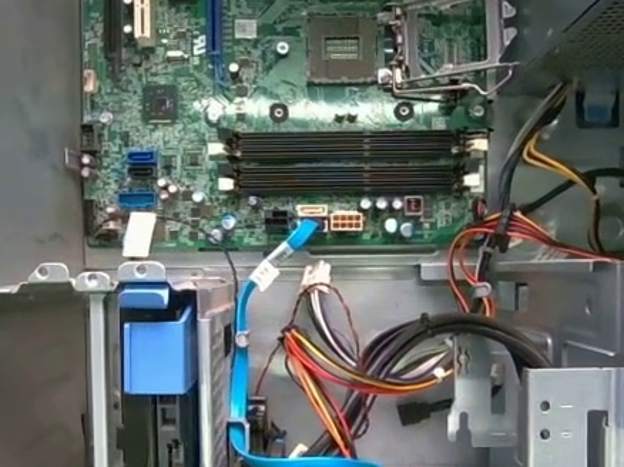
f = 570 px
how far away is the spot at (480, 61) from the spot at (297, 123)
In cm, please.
10.9 cm
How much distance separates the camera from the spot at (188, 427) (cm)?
20.6 cm
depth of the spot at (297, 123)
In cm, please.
34.6 cm
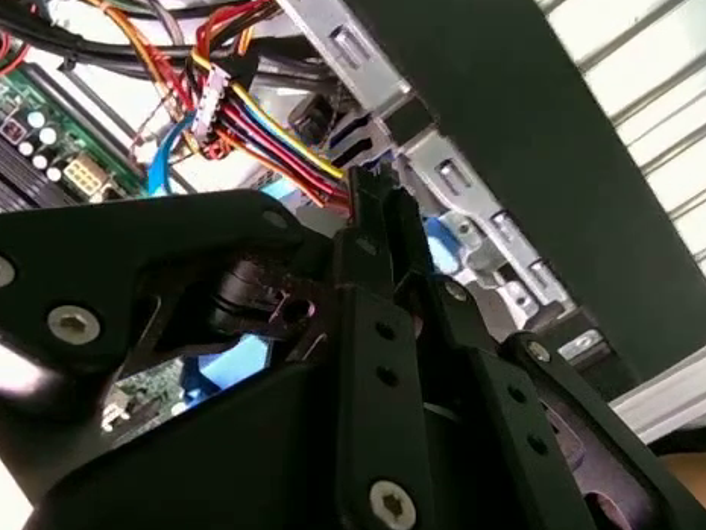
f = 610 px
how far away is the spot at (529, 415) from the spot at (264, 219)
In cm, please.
5.7 cm
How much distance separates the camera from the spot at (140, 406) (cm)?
40.7 cm
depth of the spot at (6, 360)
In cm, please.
6.5 cm
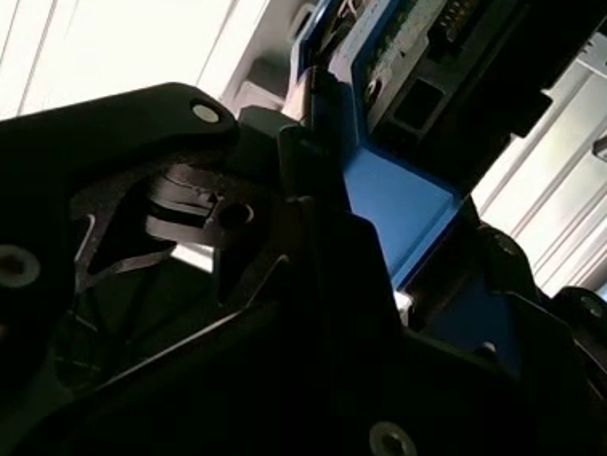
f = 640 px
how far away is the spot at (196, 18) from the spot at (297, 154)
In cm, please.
38.3 cm
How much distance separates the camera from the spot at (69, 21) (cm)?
47.2 cm
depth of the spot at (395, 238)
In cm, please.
12.9 cm
